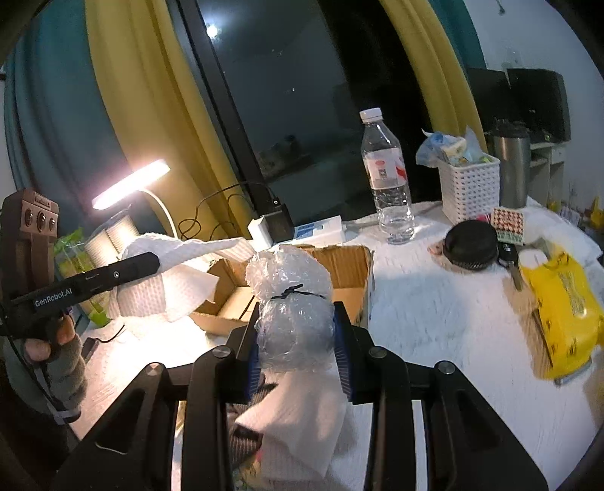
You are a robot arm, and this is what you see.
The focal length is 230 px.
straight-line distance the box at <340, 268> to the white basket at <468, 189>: 9.8 inches
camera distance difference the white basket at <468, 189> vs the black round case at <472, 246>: 1.8 inches
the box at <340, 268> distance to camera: 12.2 inches
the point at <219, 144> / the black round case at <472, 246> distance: 24.9 inches
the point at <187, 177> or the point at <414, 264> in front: the point at <414, 264>
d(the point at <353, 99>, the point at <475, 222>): 28.6 inches
